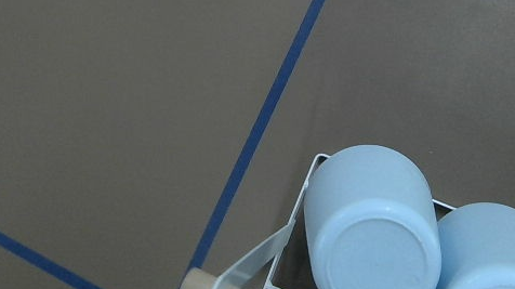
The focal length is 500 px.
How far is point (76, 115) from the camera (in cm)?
41.5
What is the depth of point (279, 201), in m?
0.384
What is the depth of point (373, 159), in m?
0.261
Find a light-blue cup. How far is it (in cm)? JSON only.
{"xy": [371, 227], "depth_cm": 21.7}
